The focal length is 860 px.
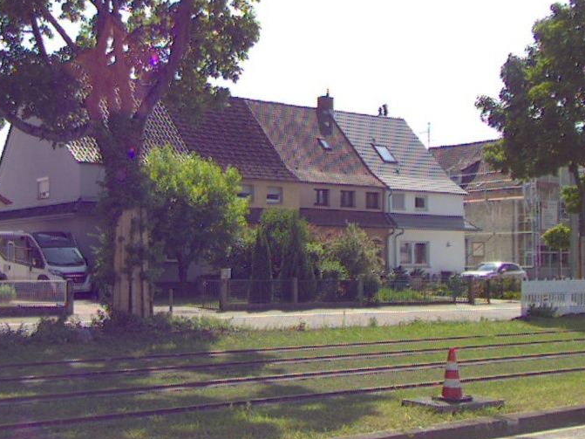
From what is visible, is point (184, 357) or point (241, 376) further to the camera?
point (184, 357)

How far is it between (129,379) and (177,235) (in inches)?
954

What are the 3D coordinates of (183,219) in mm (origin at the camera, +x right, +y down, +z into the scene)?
(-4496, -21, 35322)

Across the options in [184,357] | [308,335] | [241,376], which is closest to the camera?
[241,376]

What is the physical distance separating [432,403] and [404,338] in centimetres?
826

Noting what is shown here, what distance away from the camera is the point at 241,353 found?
13.8 metres

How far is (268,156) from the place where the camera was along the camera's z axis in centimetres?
4564

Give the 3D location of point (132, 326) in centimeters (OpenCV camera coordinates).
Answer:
(-303, 196, 1607)

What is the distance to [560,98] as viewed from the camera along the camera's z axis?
28.0 meters

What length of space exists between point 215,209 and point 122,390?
26.5 metres

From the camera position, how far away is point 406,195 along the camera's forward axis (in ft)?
167

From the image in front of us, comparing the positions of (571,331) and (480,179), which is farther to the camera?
(480,179)

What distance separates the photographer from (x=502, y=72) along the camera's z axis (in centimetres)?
2903

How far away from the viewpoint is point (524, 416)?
8952 mm

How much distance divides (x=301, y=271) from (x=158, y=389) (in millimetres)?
21644

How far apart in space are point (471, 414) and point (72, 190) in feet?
98.9

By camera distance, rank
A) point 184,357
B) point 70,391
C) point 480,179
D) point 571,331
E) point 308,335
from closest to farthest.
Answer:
point 70,391
point 184,357
point 308,335
point 571,331
point 480,179

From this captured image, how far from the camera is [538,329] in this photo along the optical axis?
795 inches

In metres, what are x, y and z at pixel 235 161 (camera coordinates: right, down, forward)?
(-2.88, -2.80, 43.43)

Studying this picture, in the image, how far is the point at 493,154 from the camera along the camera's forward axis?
97.3 feet

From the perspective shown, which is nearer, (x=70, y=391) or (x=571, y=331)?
(x=70, y=391)

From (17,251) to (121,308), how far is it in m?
19.2

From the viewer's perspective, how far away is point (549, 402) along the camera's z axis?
9363 millimetres
